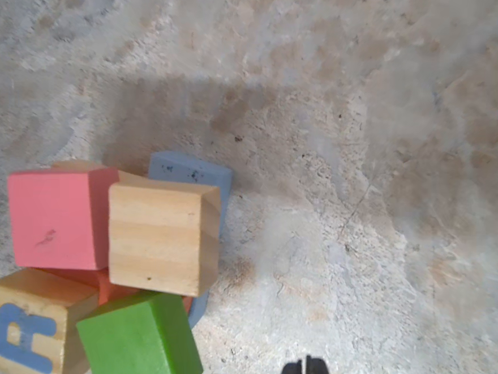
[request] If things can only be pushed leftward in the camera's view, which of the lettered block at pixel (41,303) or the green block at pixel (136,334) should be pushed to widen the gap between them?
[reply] the lettered block
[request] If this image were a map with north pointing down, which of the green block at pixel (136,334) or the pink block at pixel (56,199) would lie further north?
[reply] the green block
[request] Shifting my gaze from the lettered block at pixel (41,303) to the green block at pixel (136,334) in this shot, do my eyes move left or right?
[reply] right
